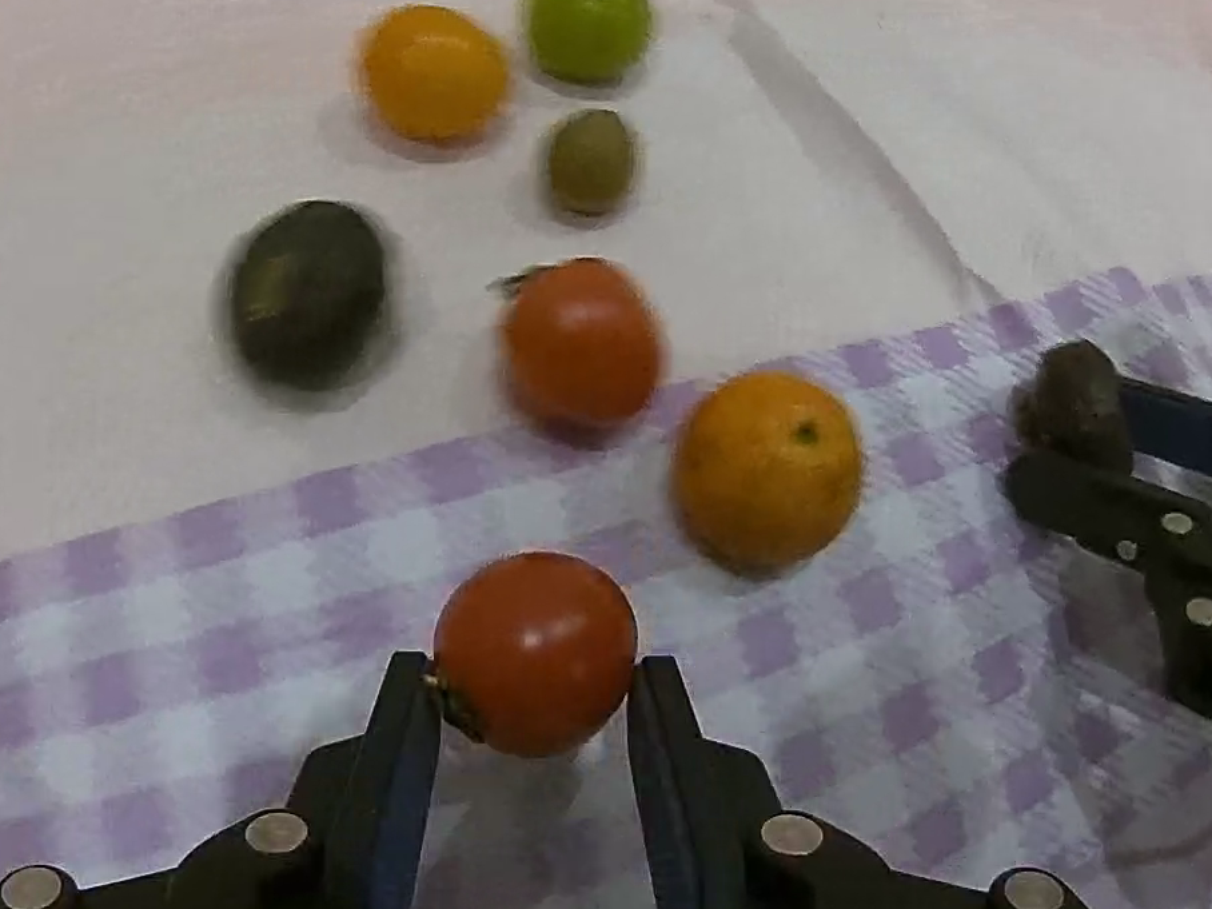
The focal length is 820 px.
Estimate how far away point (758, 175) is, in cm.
20.4
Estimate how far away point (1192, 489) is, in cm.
17.0
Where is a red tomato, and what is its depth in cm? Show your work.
Position in the image: (537, 656)
Opposite edges: (534, 551), (534, 757)
Span in pixels = 757 − 551 = 206 px
Actual span ≈ 3.0 cm
Depth = focal length × actual span / span in pixels = 820 × 3.0 / 206 = 11.9 cm
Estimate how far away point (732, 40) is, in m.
0.227
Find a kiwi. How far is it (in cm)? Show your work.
Position in the image: (590, 159)
Opposite edges: (539, 166), (640, 166)
Span in pixels = 640 − 539 = 101 px
Actual span ≈ 2.3 cm
Depth = focal length × actual span / span in pixels = 820 × 2.3 / 101 = 18.7 cm
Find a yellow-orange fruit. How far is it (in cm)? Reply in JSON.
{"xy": [434, 75], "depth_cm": 17.7}
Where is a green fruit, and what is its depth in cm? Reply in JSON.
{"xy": [585, 20], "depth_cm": 19.0}
